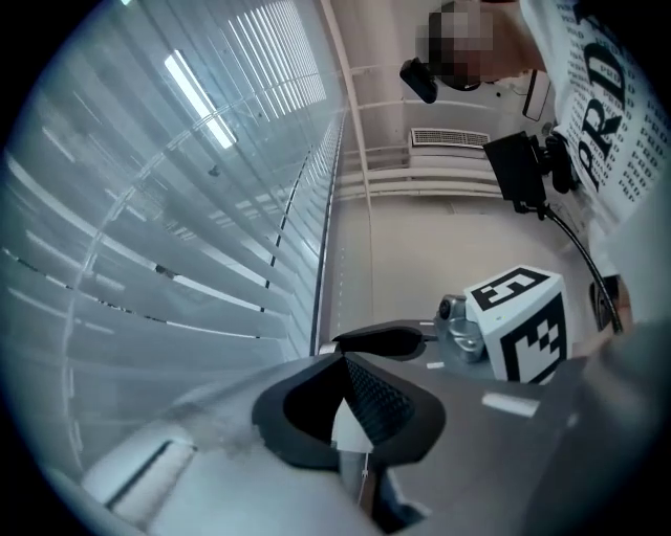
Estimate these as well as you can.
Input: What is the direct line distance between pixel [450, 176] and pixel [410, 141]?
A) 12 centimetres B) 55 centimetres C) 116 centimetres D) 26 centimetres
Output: B) 55 centimetres
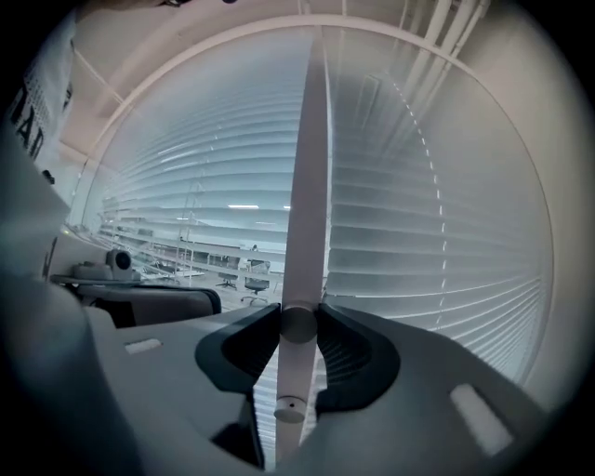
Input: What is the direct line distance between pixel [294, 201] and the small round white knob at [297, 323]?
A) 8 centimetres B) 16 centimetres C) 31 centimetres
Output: A) 8 centimetres
